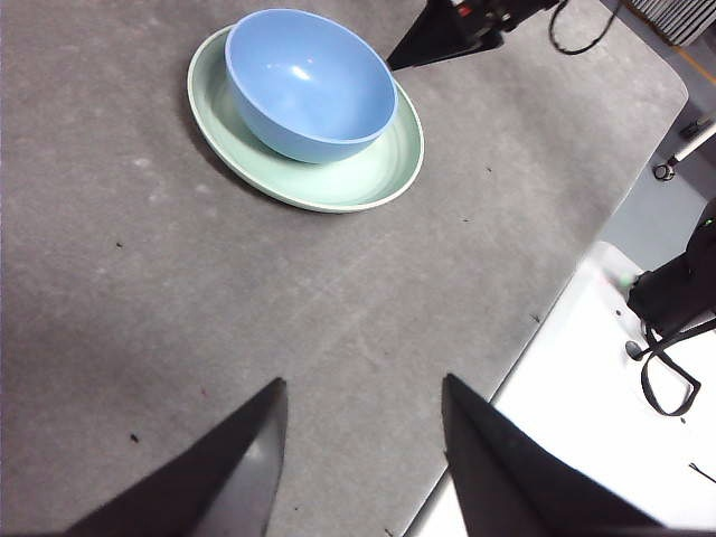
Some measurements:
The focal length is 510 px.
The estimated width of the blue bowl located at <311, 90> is 13 cm.
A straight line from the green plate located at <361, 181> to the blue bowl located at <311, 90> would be 10 cm long.
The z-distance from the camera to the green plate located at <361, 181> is 43 cm.
